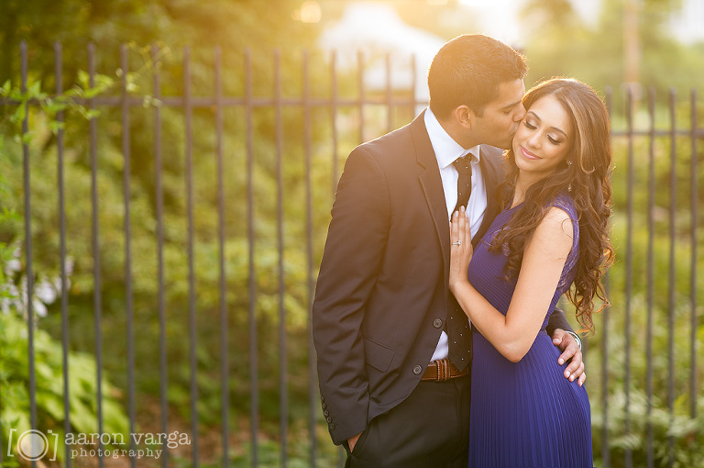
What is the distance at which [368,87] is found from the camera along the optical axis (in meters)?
10.7

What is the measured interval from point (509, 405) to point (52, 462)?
10.9 feet

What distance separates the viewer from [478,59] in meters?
2.24

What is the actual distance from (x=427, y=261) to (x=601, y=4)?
41040 millimetres

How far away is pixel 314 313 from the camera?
92.2 inches

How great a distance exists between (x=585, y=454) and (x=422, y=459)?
60 centimetres

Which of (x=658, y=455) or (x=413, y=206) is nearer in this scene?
(x=413, y=206)

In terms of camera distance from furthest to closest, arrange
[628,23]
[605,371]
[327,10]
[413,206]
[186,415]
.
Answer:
[628,23], [327,10], [186,415], [605,371], [413,206]

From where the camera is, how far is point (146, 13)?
6.09 meters

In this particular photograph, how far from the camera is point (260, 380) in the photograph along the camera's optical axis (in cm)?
661

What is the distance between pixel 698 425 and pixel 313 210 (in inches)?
149

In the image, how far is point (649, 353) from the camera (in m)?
4.25

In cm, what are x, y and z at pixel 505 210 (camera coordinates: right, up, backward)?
(59, 9, -246)

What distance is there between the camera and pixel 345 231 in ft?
7.38

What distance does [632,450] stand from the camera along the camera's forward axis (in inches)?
181

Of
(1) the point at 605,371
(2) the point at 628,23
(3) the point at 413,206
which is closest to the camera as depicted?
(3) the point at 413,206

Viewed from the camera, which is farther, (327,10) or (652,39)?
(652,39)

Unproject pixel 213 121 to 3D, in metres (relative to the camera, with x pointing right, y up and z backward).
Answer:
(-1.59, 1.28, -7.34)

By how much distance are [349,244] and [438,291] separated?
372 millimetres

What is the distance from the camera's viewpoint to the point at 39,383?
4203mm

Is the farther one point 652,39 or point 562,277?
point 652,39

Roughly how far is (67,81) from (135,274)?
80.9 inches

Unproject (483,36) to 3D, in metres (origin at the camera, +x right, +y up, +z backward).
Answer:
(0.47, 0.70, -2.27)
